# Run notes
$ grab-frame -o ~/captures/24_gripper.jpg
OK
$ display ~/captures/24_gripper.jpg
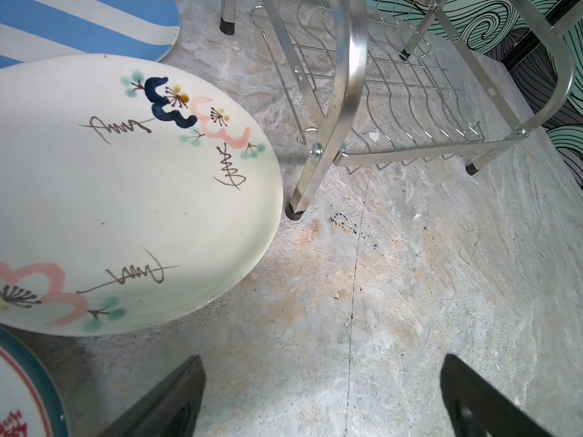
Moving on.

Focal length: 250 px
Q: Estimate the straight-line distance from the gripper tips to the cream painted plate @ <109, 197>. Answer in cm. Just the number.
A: 17.7
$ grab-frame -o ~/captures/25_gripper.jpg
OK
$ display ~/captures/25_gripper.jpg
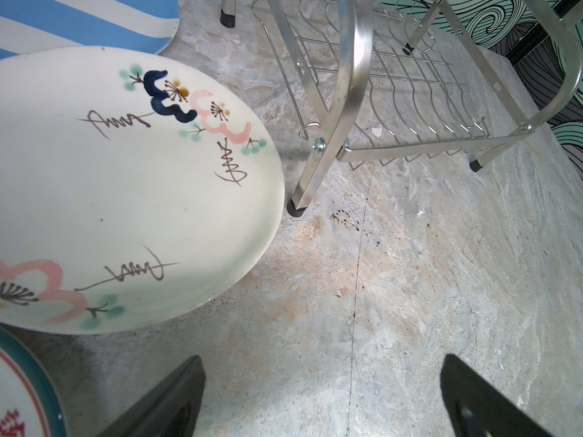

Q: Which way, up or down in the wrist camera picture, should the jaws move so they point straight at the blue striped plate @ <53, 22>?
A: up
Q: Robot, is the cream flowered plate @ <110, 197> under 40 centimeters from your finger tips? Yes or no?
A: yes
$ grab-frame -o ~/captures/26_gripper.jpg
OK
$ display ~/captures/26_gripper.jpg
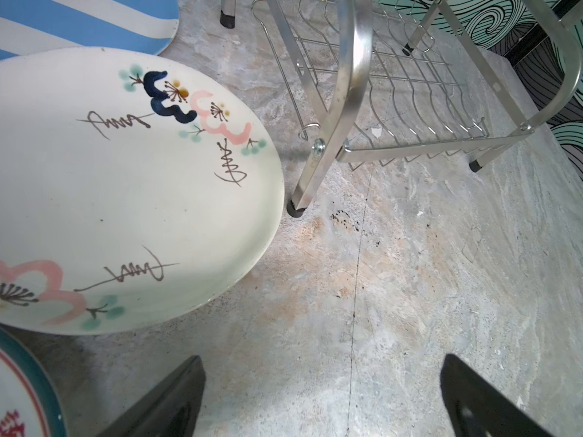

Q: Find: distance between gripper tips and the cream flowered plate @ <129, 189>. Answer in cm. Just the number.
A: 17.2
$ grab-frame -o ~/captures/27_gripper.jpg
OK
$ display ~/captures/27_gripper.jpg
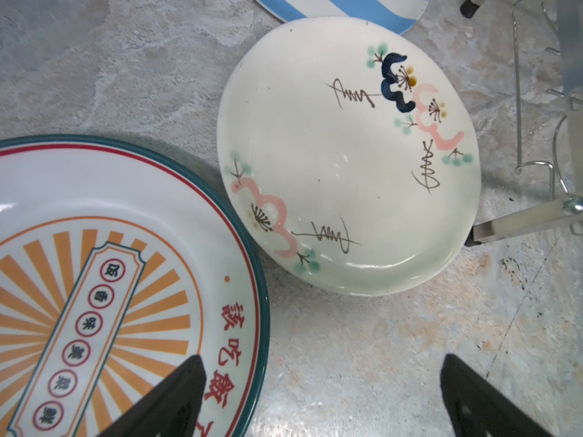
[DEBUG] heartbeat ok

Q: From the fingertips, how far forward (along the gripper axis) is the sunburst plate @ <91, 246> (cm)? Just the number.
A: 6.6
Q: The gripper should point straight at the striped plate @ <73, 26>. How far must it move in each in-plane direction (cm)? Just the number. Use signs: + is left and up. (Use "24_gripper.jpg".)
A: [20.7, 13.5]
